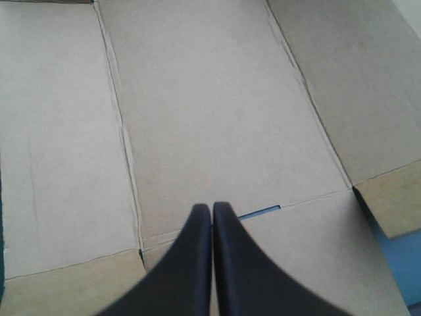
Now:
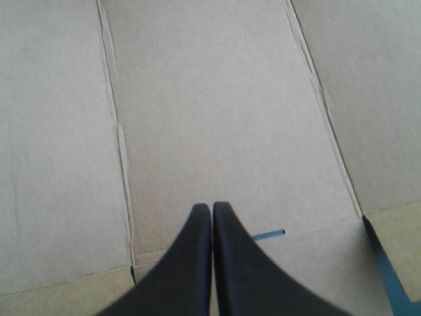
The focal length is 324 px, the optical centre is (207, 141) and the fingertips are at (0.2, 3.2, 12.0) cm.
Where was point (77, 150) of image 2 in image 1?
[87, 150]
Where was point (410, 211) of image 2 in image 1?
[394, 175]
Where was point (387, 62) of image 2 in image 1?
[360, 50]
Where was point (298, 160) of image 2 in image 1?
[288, 143]
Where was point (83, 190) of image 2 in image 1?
[93, 184]
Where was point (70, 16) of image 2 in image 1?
[77, 41]
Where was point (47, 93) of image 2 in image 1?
[60, 105]
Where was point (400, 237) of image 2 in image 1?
[384, 196]
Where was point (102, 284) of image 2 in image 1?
[113, 263]
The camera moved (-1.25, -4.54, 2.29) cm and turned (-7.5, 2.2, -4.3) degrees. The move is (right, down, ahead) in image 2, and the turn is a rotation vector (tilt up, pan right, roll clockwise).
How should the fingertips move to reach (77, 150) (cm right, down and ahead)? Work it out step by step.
Match in image 1: (87, 150)
Lens distortion: small
With the camera's turn undone = (87, 150) rotated by (7.5, -2.2, 4.3) degrees = (73, 98)
Parallax in y = 98 - 150 = -52 px
Pixels from centre = 98 - 141 = -43 px
Depth = (focal length * move down - pixels from centre * move ahead) / parallax = (324 * (-4.54) - (-43) * 2.29) / (-52) = (-1470.96 - (-98.47)) / (-52) = -1372.49 / (-52) = 26.4 cm
Right of the camera = (x - centre x) * depth / focal length = (77 - 207) * 26.4 / 324 = -10.6 cm
Down from the camera = (y - centre y) * depth / focal length = (150 - 141) * 26.4 / 324 = 0.7 cm
From the fingertips = (right, down, depth) - fingertips = (-10.6, 0.7, 26.4) - (0.2, 3.2, 12.0) = (-10.8, -2.5, 14.4) cm
Would closing now pinch that exact spot? no
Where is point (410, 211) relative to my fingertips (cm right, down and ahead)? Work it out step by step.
Match in image 1: (394, 175)
Lens distortion: small
With the camera's turn undone = (394, 175) rotated by (7.5, -2.2, 4.3) degrees = (375, 145)
Parallax in y = 145 - 211 = -66 px
Pixels from centre = 145 - 141 = 4 px
Depth = (focal length * move down - pixels from centre * move ahead) / parallax = (324 * (-4.54) - 4 * 2.29) / (-66) = (-1470.96 - 9.16) / (-66) = -1480.12 / (-66) = 22.4 cm
Right of the camera ≈ 13.8 cm
Down from the camera ≈ 4.8 cm
From the fingertips = (right, down, depth) - fingertips = (13.8, 4.8, 22.4) - (0.2, 3.2, 12.0) = (13.6, 1.6, 10.4) cm
Would closing now pinch that exact spot? no
